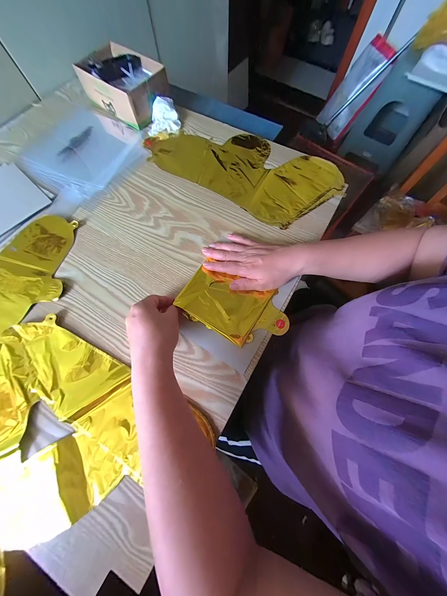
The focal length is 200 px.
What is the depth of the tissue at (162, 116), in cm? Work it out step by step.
Edge pixels: (159, 96), (159, 136)
True size ≈ 9.5 cm
Size in pixels = 136 - 96 = 40 px
Distance = focal length × true size / size in pixels = 200 × 9.5 / 40 = 47.5 cm
